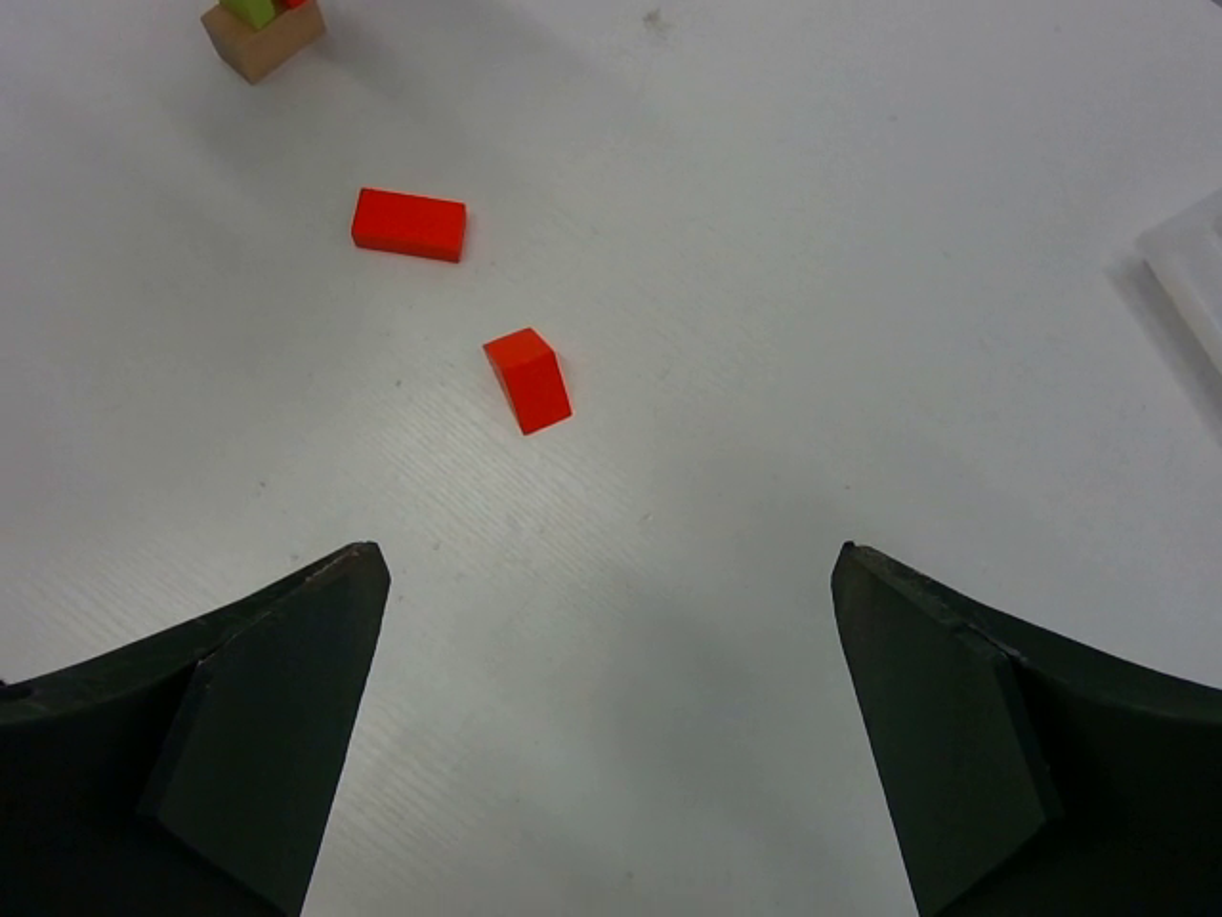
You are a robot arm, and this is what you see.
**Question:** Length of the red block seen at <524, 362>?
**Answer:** 45 mm.

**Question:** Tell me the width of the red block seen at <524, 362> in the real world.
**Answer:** 26 mm.

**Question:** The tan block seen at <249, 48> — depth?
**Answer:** 353 mm.

